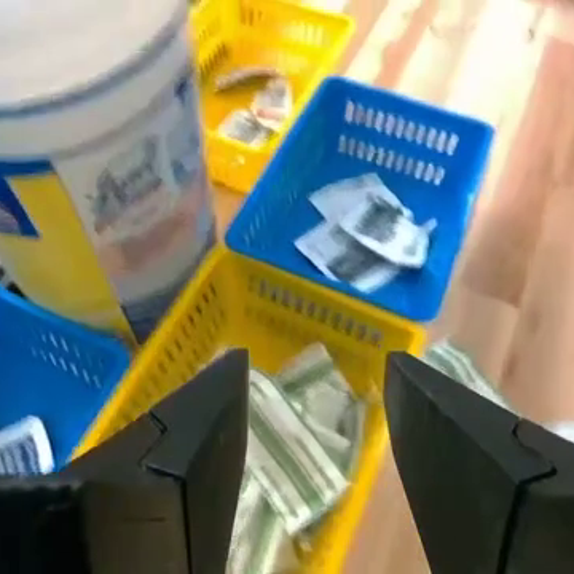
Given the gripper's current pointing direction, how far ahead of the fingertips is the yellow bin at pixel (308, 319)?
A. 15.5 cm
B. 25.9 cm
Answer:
A
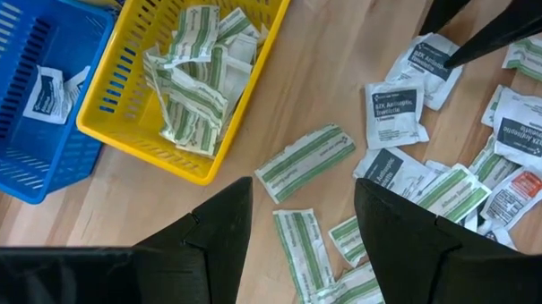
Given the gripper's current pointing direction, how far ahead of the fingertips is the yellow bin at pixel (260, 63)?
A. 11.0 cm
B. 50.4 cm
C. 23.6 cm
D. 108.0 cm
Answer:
A
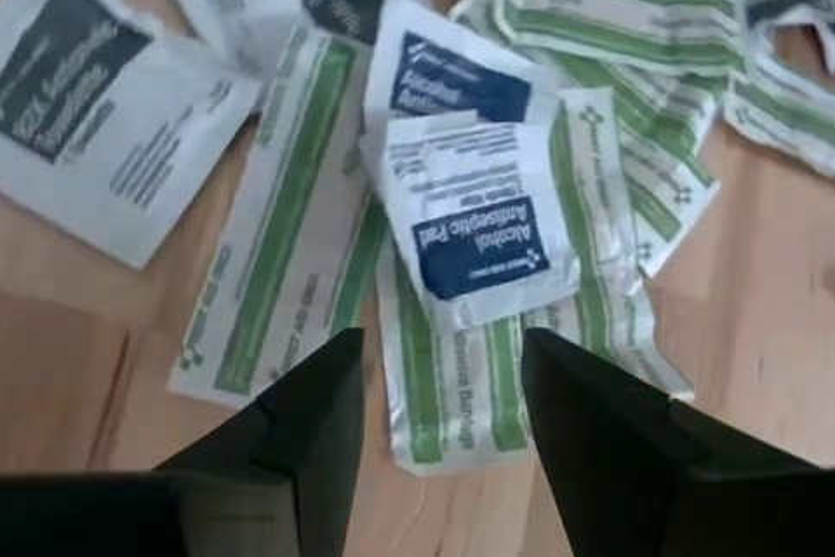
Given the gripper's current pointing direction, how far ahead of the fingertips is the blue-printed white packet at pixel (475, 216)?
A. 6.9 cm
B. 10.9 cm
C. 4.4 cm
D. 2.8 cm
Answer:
D
